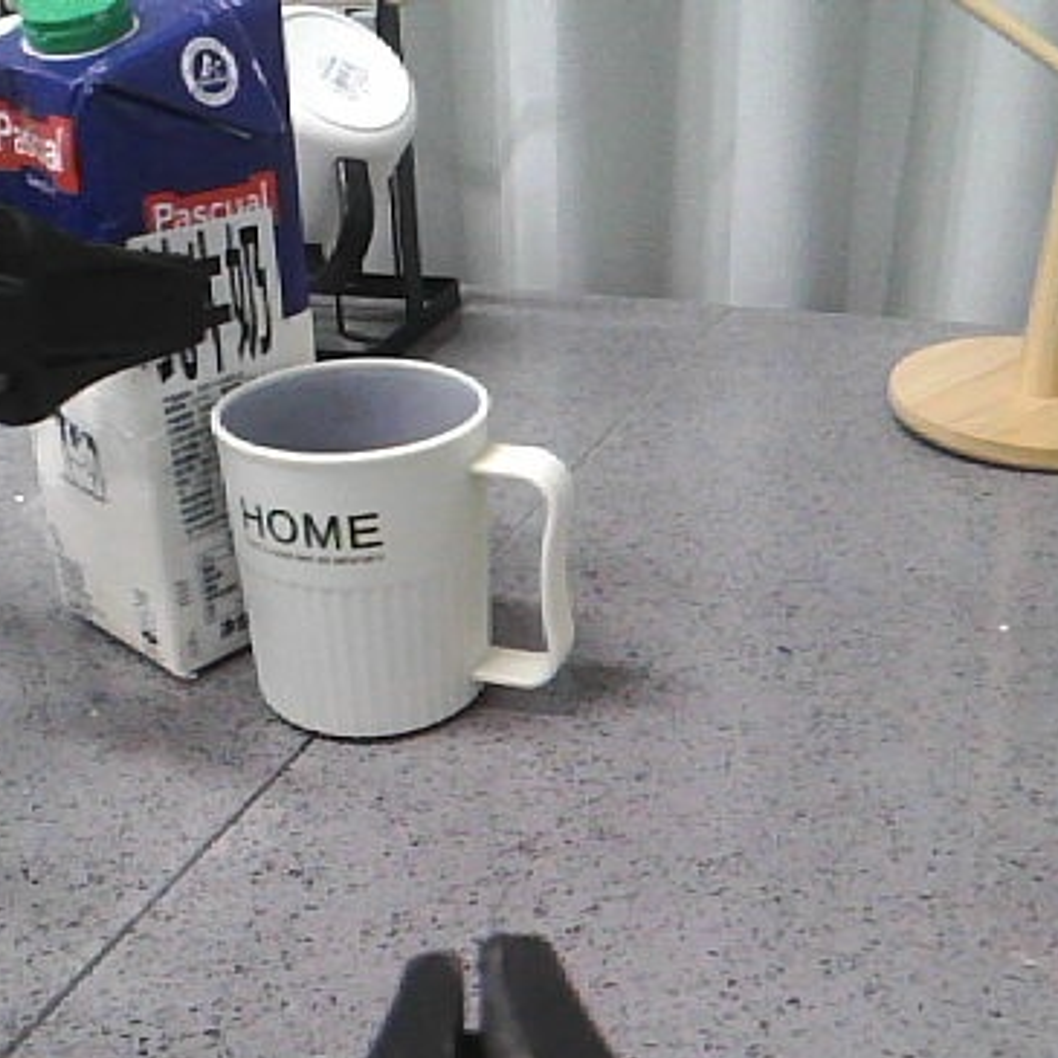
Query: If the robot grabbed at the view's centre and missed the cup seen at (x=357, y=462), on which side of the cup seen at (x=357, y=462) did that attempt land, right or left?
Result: right
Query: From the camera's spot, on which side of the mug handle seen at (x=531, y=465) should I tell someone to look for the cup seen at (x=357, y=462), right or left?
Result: left
